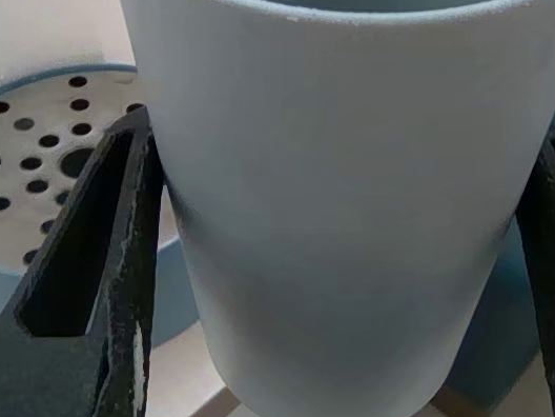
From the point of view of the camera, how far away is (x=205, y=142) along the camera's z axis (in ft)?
0.300

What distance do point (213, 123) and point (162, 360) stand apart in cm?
20.1

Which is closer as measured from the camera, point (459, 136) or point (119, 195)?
point (459, 136)

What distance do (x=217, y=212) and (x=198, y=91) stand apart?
0.024 metres

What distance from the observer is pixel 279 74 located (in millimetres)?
75

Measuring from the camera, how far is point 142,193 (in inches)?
4.29

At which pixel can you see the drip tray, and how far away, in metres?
[17, 192], 0.260 metres

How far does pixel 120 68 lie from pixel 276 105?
0.256m

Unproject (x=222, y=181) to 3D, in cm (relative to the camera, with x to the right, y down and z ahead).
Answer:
(-0.8, -0.4, 9.6)

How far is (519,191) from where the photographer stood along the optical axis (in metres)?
0.108

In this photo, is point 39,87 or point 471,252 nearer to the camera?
point 471,252

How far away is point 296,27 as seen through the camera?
69 mm

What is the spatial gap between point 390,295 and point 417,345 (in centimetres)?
2.2

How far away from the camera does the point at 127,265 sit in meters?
0.096

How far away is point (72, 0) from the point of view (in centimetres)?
29.2

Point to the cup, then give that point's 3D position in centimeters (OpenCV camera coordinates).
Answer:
(354, 118), at (0.9, -1.0, 7.8)

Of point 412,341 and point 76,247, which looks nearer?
point 76,247

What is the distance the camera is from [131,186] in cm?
10.7

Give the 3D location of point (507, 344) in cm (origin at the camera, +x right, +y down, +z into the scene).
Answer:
(26.6, 15.7, 81.1)
